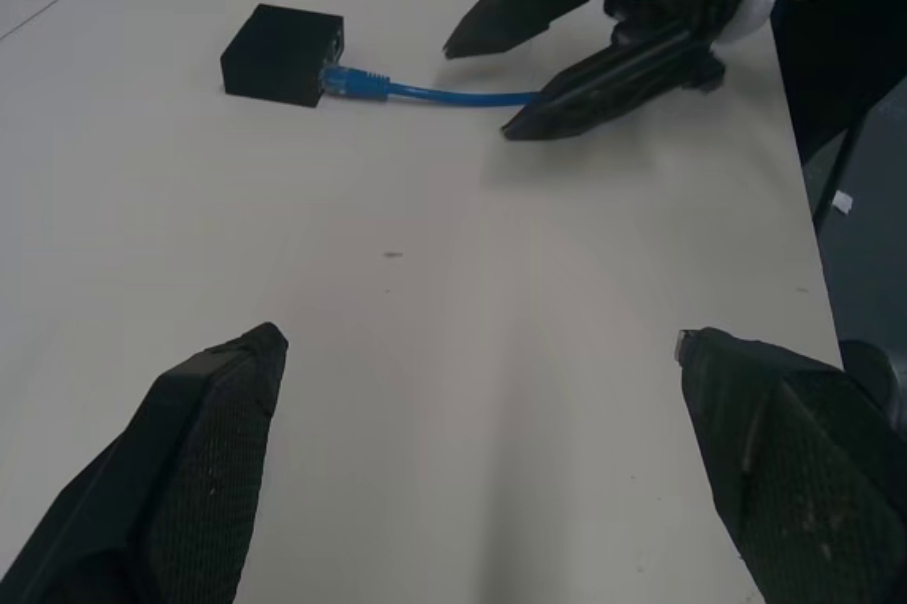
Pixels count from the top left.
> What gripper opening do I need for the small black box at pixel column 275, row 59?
Side to side, the width of the small black box at pixel column 275, row 59 is about 48 millimetres.
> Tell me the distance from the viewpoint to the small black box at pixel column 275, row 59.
The distance from the camera to the small black box at pixel column 275, row 59 is 282 millimetres.
